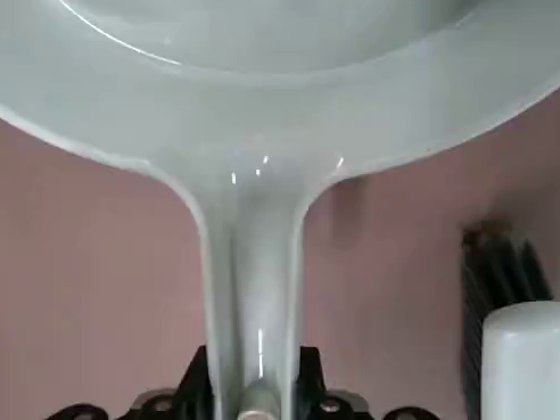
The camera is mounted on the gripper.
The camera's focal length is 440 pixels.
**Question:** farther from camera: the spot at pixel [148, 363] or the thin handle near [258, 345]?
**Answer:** The spot at pixel [148, 363].

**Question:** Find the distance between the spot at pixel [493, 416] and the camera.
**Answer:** 20.4 cm.

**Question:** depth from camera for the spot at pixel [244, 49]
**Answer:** 15.4 cm.

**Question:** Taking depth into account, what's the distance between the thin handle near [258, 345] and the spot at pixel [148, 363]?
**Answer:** 18.0 cm.

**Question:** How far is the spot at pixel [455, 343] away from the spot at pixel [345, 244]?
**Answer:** 9.7 cm.

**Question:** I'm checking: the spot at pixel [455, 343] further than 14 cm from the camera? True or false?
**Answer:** True.

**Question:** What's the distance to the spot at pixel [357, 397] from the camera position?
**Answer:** 16.9 cm.

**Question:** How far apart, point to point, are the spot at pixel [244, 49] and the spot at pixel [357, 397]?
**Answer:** 13.6 cm.

